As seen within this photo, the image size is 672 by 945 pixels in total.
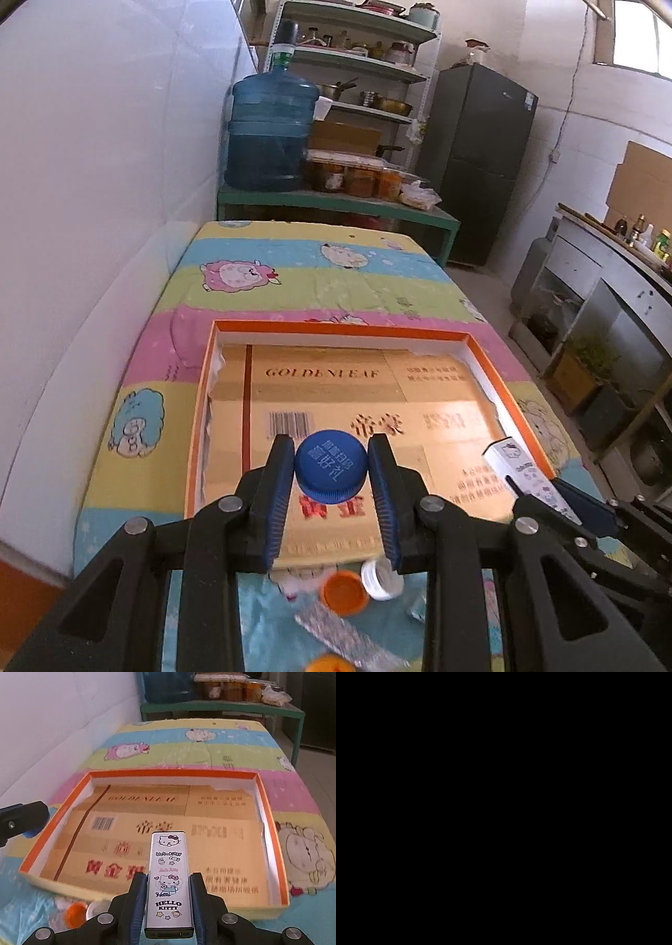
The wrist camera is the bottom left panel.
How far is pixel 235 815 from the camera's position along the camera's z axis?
287 millimetres

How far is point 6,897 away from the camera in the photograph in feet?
0.682

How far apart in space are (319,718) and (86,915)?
7.298 feet

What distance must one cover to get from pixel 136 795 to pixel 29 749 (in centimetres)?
23.7

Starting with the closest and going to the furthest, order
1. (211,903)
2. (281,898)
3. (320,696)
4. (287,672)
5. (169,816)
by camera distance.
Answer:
(211,903)
(281,898)
(169,816)
(320,696)
(287,672)

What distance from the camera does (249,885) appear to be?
204mm

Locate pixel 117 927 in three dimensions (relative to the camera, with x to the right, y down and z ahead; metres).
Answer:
(-0.021, 0.047, 0.073)

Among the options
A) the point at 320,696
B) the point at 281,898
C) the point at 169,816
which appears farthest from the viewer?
the point at 320,696

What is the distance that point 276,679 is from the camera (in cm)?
153.8

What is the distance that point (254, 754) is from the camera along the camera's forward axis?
0.445 meters

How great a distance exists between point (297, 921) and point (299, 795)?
0.234m

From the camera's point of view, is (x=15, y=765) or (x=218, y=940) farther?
(x=15, y=765)

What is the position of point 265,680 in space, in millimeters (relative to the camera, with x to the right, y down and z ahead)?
(981, -1328, 1689)

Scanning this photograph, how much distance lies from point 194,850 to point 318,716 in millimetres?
2075

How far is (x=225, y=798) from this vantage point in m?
0.322

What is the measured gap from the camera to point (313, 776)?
1.327 meters

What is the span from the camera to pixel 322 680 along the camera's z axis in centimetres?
123.7

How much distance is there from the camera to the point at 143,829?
279 mm

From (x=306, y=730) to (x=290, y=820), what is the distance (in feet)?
6.262

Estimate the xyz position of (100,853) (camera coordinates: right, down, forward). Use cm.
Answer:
(-8.7, 5.7, 25.7)

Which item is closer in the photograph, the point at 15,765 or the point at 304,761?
the point at 15,765

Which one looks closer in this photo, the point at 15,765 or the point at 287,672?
the point at 15,765
